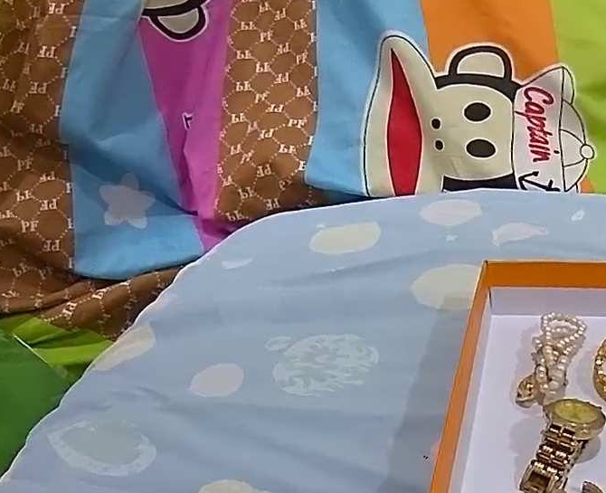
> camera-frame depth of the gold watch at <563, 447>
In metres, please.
Approximately 0.167 m
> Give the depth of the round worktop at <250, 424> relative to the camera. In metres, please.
Approximately 0.234 m
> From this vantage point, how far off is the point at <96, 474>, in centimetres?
Approximately 22.6 cm
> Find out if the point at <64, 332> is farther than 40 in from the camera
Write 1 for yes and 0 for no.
0
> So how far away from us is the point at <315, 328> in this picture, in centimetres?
Approximately 29.6 cm
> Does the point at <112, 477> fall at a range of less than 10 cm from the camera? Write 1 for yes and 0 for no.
0
